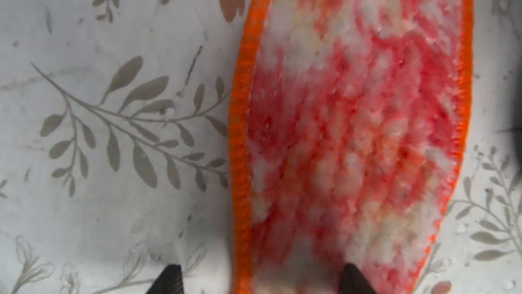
Q1. displacement to the insole located at (353, 82), fingertip origin, gripper axes
Measure in millimeters. Leave out the unit. Use signs: + is right and up and forward.
A1. [30, 52, 26]

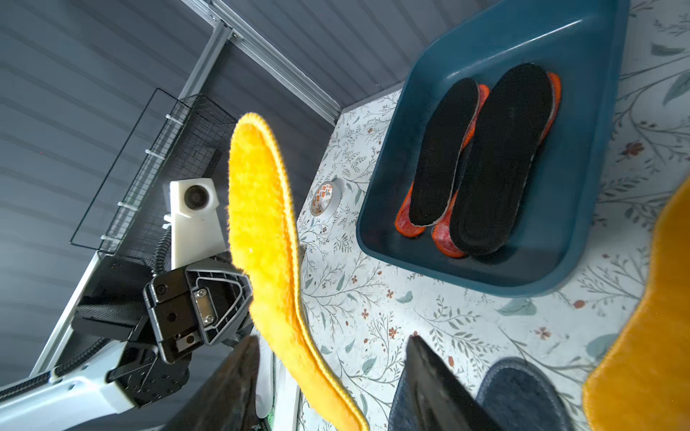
Q2. displacement to the black insole located at (454, 114), fingertip origin, gripper axes
Measure in millimeters. Leave out the unit. Use signs: + is right and up and forward.
A2. [178, 47, 326]

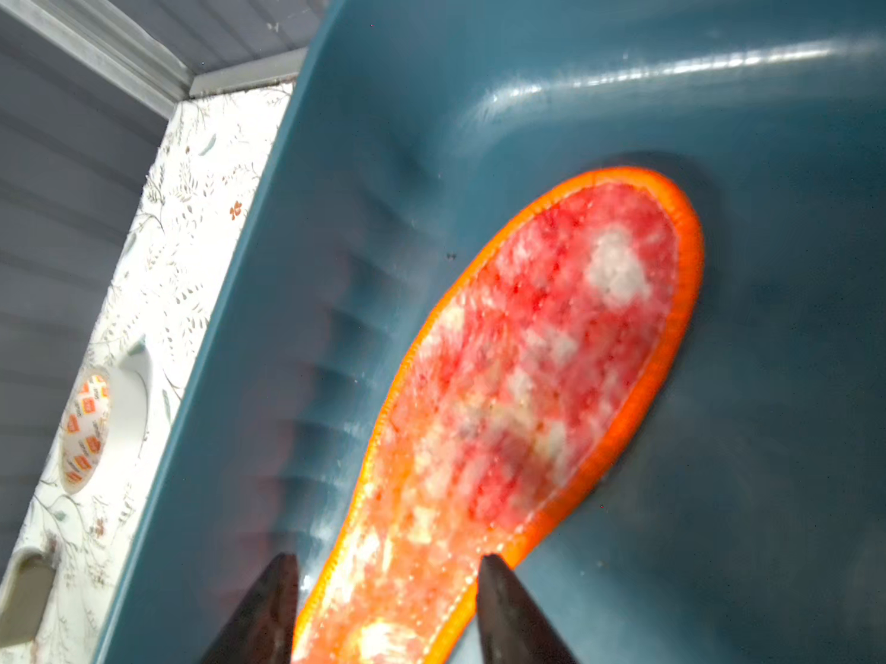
Q3. displacement to the insole located at (534, 369), fingertip origin, gripper axes
Measure in millimeters. Leave out the unit. Positive means right and up and forward.
A3. [41, 30, 41]

